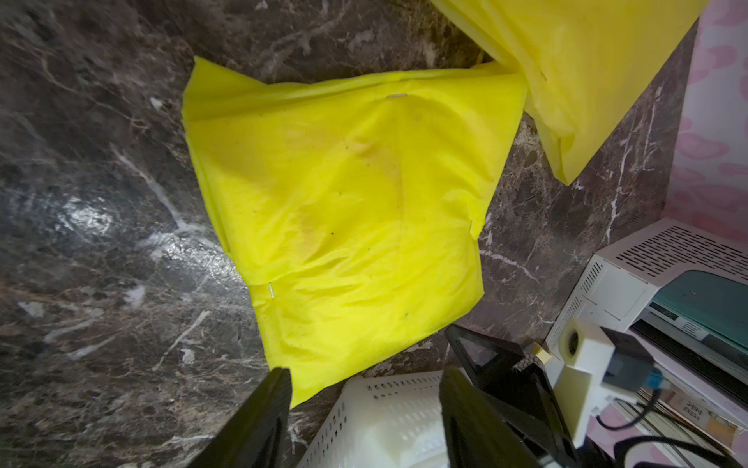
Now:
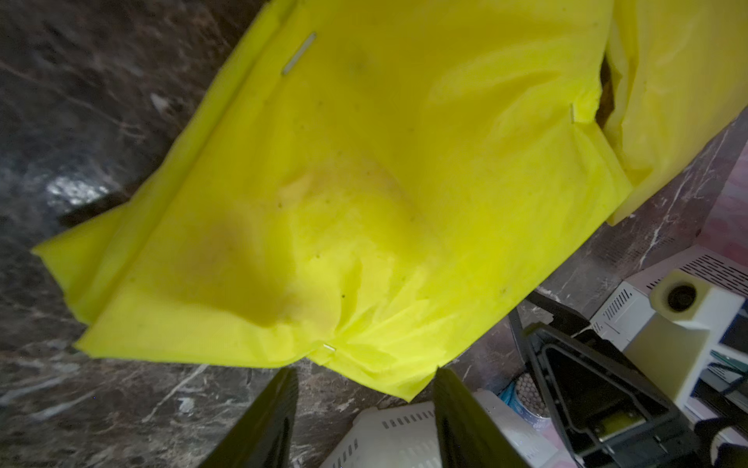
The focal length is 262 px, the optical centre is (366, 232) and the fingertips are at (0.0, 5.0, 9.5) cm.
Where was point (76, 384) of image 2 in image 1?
[101, 328]
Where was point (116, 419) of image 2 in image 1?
[132, 365]
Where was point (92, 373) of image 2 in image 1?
[113, 319]
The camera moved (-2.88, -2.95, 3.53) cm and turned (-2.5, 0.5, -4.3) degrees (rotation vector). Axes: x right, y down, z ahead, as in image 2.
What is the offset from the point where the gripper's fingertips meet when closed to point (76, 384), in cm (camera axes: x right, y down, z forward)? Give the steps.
In image 1: (101, 328)
Lens distortion: small
With the camera's turn undone = (101, 328) rotated by (2.5, -0.5, 4.3) degrees = (94, 296)
Parallax in y = 296 - 384 = -88 px
Pixels from centre = 296 - 232 = 64 px
Depth = (focal length * move down - pixels from centre * move ahead) / parallax = (262 * (-2.95) - 64 * 3.53) / (-88) = (-772.9 - 225.92) / (-88) = -998.82 / (-88) = 11.4 cm
Right of the camera: about -12.7 cm
Down from the camera: about 6.2 cm
From the fingertips = (right, down, depth) - fingertips = (-12.7, 6.2, 11.4) - (0.0, 5.0, 9.5) = (-12.7, 1.2, 1.9) cm
Is that point where the fingertips would close? no
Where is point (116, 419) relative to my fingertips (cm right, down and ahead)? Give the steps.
In image 1: (132, 365)
Lens distortion: small
With the camera's turn undone = (132, 365) rotated by (2.5, -0.5, 4.3) degrees = (124, 334)
Parallax in y = 334 - 419 = -85 px
Pixels from centre = 334 - 232 = 102 px
Depth = (focal length * move down - pixels from centre * move ahead) / parallax = (262 * (-2.95) - 102 * 3.53) / (-85) = (-772.9 - 360.06) / (-85) = -1132.96 / (-85) = 13.3 cm
Right of the camera: about -12.7 cm
Down from the camera: about 8.9 cm
From the fingertips = (right, down, depth) - fingertips = (-12.7, 8.9, 13.3) - (0.0, 5.0, 9.5) = (-12.7, 3.9, 3.8) cm
Is that point where the fingertips would close? no
